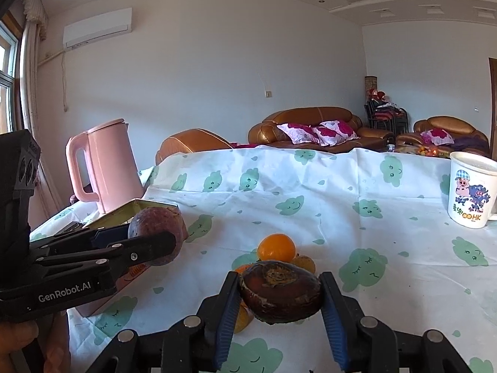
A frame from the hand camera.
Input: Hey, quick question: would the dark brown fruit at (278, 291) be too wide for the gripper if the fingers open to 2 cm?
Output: yes
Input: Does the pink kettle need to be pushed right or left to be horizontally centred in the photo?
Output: right
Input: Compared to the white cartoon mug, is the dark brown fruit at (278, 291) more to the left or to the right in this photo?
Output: left
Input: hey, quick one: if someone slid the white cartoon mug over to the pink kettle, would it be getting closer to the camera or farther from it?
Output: farther
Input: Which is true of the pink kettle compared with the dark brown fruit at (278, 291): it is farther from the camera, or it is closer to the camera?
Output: farther
